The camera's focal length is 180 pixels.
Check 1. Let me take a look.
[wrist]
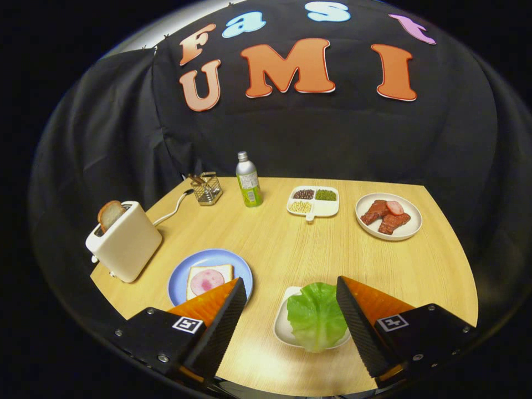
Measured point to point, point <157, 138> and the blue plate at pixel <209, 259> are 1.042 m apart.
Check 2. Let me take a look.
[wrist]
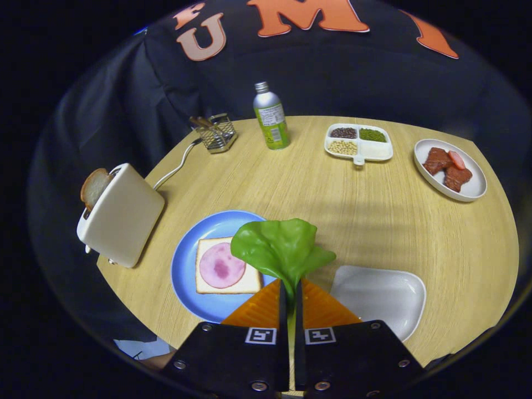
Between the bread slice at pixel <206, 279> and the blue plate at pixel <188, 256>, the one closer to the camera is the bread slice.
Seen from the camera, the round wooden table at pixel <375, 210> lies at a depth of 0.258 m.
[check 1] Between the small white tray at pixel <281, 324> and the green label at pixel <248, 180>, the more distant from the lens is the green label.
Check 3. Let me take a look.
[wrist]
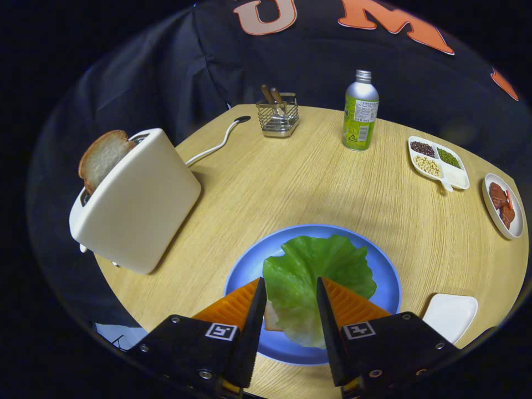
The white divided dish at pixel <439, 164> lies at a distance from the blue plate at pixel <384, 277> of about 0.312 m.
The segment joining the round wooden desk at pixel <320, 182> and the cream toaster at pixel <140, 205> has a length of 0.292 m.
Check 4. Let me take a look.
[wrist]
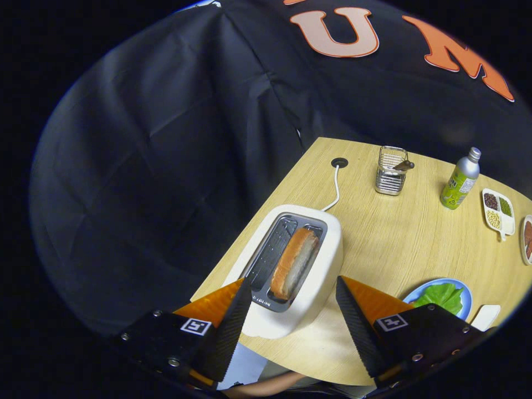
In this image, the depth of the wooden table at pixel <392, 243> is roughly 0.316 m.
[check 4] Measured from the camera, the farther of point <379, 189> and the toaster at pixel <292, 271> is point <379, 189>.
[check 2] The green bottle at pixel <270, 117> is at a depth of 0.367 m.
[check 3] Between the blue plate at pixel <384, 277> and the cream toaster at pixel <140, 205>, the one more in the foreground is the blue plate.
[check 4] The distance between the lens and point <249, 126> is 0.820 m.
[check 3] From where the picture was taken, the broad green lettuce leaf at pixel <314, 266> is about 0.188 m away.
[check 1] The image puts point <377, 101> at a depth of 0.466 m.
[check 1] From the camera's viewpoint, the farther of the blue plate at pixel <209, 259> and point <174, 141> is point <174, 141>.
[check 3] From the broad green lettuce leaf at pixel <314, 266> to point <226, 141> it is 0.428 m.
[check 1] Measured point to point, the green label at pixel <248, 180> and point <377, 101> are 0.561 m apart.
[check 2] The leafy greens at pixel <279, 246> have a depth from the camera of 0.157 m.
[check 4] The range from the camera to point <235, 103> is 0.727 m.
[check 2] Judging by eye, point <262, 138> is 0.516 m from the camera.
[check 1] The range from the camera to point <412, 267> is 0.274 m.
